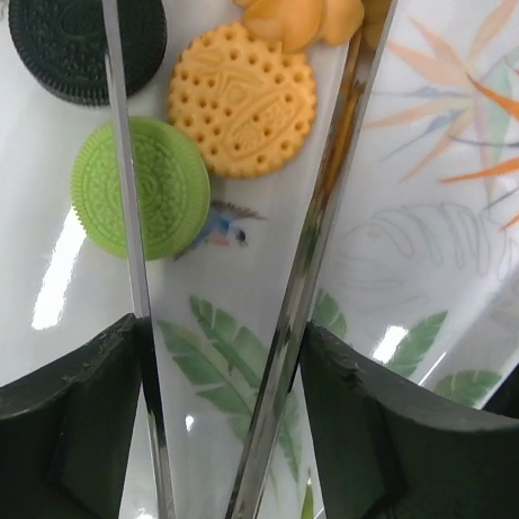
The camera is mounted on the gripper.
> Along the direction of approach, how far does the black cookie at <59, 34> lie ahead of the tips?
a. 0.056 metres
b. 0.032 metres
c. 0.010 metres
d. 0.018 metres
a
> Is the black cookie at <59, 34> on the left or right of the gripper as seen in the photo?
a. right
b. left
b
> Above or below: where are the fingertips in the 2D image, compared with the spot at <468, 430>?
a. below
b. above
b
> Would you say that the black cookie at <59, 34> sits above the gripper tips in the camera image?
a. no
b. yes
b
